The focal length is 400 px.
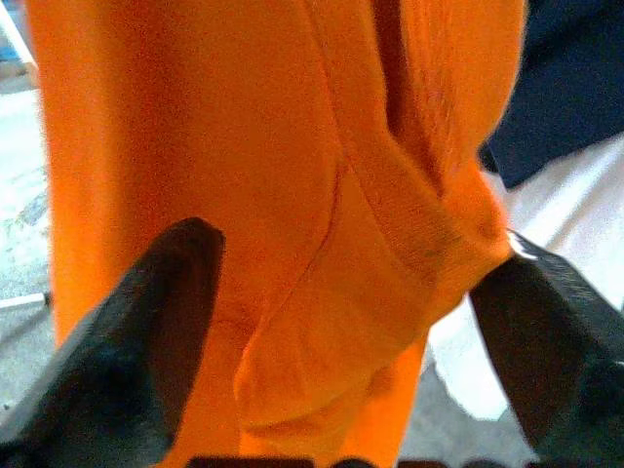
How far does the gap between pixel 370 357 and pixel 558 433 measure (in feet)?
0.131

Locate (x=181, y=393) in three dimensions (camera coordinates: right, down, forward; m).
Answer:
(-0.024, 0.031, 0.073)

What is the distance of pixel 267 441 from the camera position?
0.424 ft

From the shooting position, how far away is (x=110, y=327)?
0.061 metres

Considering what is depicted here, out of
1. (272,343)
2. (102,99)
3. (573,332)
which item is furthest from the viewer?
(272,343)

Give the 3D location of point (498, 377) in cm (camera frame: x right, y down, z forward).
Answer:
(3.8, 3.0, 7.9)

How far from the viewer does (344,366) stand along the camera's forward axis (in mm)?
101

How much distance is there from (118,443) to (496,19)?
8.8 centimetres

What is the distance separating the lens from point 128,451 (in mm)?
63

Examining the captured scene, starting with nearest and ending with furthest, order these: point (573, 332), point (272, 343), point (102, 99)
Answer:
point (573, 332) < point (102, 99) < point (272, 343)

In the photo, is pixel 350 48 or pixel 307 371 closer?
pixel 350 48

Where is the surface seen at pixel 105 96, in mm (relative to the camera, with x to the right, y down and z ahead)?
(-48, -31, 91)

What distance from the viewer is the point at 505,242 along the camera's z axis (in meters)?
0.073

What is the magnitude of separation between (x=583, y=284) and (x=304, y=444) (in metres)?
0.097

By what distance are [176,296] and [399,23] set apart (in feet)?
0.196

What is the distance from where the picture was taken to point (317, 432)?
0.125 metres

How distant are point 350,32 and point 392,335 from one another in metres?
0.061

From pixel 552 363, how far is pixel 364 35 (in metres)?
0.063

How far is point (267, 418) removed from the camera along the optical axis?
0.396 feet

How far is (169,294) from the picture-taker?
6.8 centimetres

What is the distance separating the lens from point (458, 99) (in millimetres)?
62

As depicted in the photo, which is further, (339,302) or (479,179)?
(339,302)

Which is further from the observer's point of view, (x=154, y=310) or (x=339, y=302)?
(x=339, y=302)
